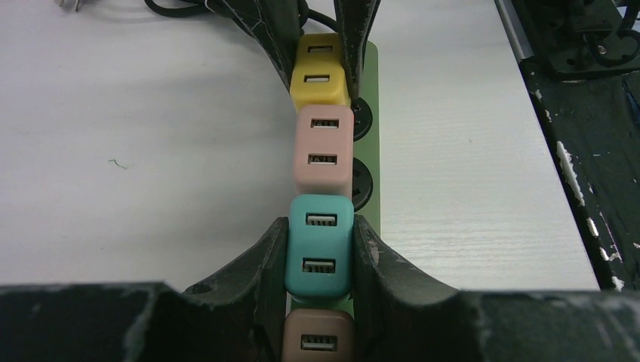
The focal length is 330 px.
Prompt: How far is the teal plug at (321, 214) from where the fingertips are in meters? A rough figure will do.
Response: It measures 0.02 m.

